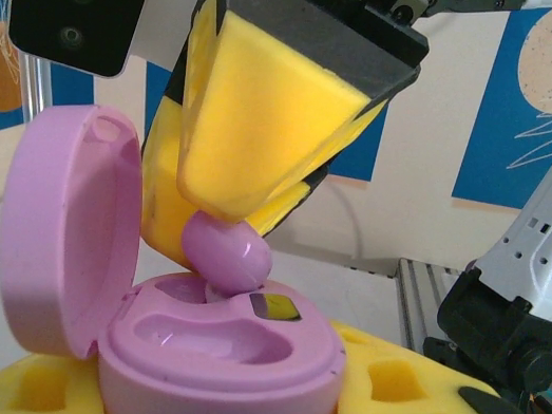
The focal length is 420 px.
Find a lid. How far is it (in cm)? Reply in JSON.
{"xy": [61, 289], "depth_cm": 5.1}
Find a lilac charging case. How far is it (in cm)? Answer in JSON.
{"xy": [244, 369], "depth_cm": 5.3}
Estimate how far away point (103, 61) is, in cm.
15.3
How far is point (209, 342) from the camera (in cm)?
6.7
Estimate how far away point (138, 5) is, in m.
0.14
